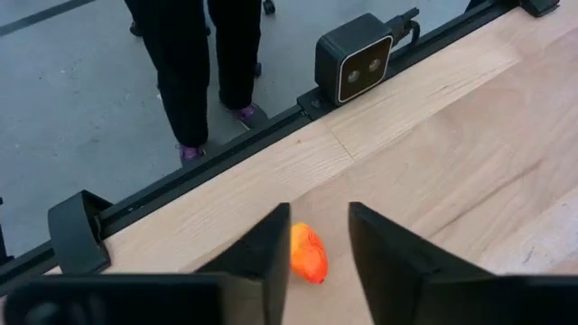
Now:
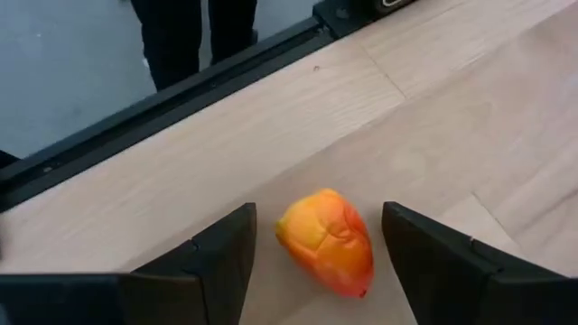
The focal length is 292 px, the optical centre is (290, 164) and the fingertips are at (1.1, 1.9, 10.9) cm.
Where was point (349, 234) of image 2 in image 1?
[311, 248]
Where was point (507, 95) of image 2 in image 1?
[418, 158]
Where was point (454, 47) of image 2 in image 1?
[387, 126]
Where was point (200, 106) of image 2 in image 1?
[223, 169]
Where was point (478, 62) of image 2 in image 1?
[401, 136]
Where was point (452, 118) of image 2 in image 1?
[383, 174]
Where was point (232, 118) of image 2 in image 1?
[243, 176]
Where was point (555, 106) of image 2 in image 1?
[449, 164]
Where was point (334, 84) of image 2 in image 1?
[309, 152]
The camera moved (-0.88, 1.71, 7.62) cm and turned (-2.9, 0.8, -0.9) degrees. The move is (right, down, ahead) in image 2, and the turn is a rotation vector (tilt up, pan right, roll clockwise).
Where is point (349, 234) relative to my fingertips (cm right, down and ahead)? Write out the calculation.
Match in image 1: (311, 248)
Lens distortion: small
With the camera's turn undone = (311, 248) rotated by (2.9, -0.8, 0.9) degrees = (305, 232)
Shift in x = 305 - 349 = -44 px
Pixels from centre = 305 - 290 = 15 px
Depth = (focal length × move right - pixels from centre × move ahead) / shift = (292 × (-0.88) - 15 × 7.62) / (-44) = (-256.96 - 114.3) / (-44) = -371.26 / (-44) = 8.4 cm
Right of the camera = (x - centre x) × depth / focal length = (349 - 290) × 8.4 / 292 = 1.7 cm
Down from the camera = (y - centre y) × depth / focal length = (234 - 164) × 8.4 / 292 = 2.0 cm
Offset = (right, down, depth) - fingertips = (1.7, 2.0, 8.4) - (1.1, 1.9, 10.9) = (0.6, 0.1, -2.5) cm
Between the fingers? yes
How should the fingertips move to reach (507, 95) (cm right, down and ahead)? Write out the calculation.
Match in image 1: (418, 158)
Lens distortion: small
With the camera's turn undone = (418, 158) rotated by (2.9, -0.8, 0.9) degrees = (414, 145)
Shift in x = 414 - 507 = -93 px
Pixels from centre = 414 - 290 = 124 px
Depth = (focal length × move right - pixels from centre × move ahead) / shift = (292 × (-0.88) - 124 × 7.62) / (-93) = (-256.96 - 944.88) / (-93) = -1201.84 / (-93) = 12.9 cm
Right of the camera = (x - centre x) × depth / focal length = (507 - 290) × 12.9 / 292 = 9.6 cm
Down from the camera = (y - centre y) × depth / focal length = (95 - 164) × 12.9 / 292 = -3.0 cm
Offset = (right, down, depth) - fingertips = (9.6, -3.0, 12.9) - (1.1, 1.9, 10.9) = (8.5, -4.9, 2.0) cm
Between the fingers? no
